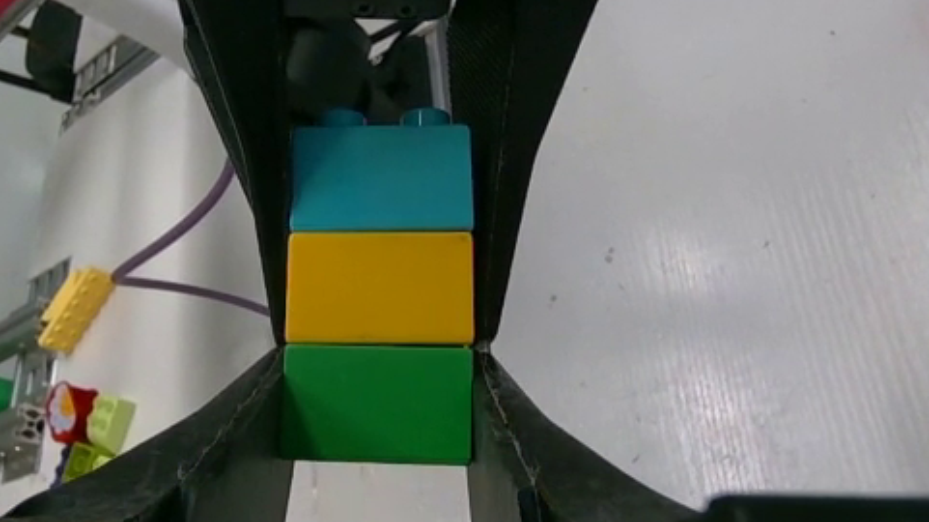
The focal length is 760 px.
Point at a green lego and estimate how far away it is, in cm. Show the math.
Location: (358, 403)
Edge pixels: (375, 460), (377, 346)
Span in the image = sqrt((377 - 375)^2 + (460 - 346)^2) = 114 px
Physical span ≈ 1.9 cm
Distance = focal length * physical span / span in the image = 760 * 1.9 / 114 = 12.7 cm
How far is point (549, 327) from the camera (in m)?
0.436
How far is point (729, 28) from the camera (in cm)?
43.1
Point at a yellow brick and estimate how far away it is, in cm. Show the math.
Location: (358, 287)
Edge pixels: (288, 288), (472, 288)
Span in the image = 472 - 288 = 184 px
Physical span ≈ 3.1 cm
Distance = focal length * physical span / span in the image = 760 * 3.1 / 184 = 12.8 cm
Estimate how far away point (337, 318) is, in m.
0.130
